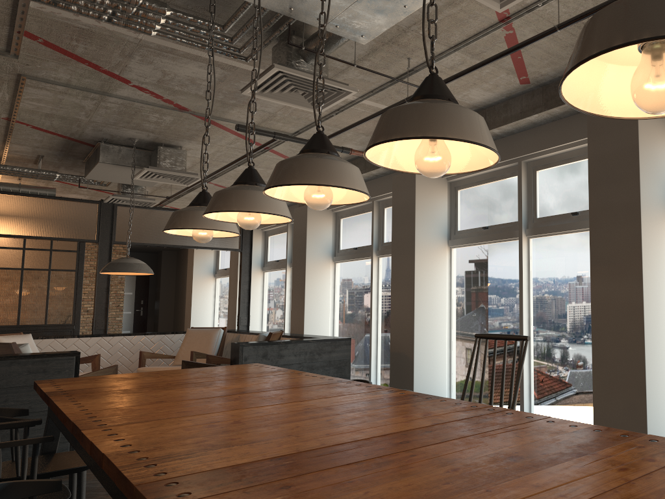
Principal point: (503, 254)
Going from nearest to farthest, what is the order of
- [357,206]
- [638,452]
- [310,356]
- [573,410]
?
1. [638,452]
2. [573,410]
3. [310,356]
4. [357,206]

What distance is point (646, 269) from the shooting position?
3915mm

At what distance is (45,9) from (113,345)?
520 cm

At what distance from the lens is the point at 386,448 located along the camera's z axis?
56.4 inches

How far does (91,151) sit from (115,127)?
3.98ft

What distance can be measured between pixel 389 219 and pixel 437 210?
1405mm

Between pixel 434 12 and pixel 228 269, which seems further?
pixel 228 269

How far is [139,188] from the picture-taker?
25.5ft

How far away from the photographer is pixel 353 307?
7.82 metres

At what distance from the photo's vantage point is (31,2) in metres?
3.42

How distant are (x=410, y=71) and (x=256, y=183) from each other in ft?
8.02

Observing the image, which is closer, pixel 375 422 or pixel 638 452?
pixel 638 452

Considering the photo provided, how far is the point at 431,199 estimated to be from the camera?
20.0ft

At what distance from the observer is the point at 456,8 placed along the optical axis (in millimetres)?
3530

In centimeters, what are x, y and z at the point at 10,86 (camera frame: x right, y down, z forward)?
(-430, -147, 471)

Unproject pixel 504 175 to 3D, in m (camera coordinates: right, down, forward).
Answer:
(0.01, -0.84, 5.75)

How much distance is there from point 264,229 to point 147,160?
3.62 metres

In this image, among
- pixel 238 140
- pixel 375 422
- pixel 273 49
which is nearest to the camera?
pixel 375 422

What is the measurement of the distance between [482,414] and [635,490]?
2.75 ft

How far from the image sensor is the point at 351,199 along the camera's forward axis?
2.07 m

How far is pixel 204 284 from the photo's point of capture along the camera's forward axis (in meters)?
12.0

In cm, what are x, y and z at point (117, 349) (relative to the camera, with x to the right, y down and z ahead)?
(-520, 127, 727)

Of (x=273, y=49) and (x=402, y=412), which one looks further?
(x=273, y=49)
